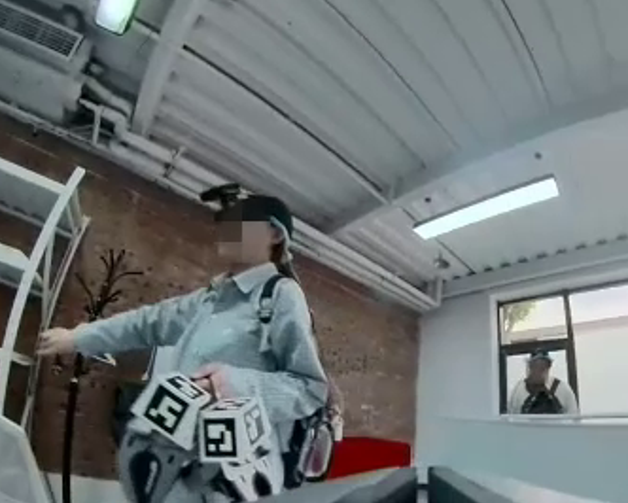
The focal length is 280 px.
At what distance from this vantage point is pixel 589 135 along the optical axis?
1389 millimetres

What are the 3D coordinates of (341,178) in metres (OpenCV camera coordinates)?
(0.215, -0.624, 2.539)

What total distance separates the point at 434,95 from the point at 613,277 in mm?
2706

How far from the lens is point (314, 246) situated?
285.5cm

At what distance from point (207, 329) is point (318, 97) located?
1.76m

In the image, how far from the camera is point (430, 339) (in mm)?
3447

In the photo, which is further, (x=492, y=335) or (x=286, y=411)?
(x=492, y=335)

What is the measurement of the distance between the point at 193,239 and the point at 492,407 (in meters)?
3.38

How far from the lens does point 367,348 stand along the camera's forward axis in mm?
3045

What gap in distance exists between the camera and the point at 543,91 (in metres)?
1.35

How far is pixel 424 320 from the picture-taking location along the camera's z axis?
367.0cm

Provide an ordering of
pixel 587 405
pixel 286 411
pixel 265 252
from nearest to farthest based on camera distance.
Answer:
pixel 286 411 → pixel 265 252 → pixel 587 405

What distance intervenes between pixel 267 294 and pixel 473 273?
10.914 ft

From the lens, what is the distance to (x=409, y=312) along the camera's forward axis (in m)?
3.63

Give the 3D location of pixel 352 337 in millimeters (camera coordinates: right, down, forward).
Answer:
(386, 916, 2993)

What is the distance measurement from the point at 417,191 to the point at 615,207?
186.5cm

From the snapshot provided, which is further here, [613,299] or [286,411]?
[613,299]

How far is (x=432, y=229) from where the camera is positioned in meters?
2.22

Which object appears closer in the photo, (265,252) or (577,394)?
(265,252)

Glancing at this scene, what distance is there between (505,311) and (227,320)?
3.47 meters

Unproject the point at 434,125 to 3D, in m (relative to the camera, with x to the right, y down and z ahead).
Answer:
(0.753, -0.904, 1.860)

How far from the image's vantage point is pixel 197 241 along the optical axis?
2.51 metres

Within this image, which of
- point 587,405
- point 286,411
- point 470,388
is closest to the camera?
point 286,411
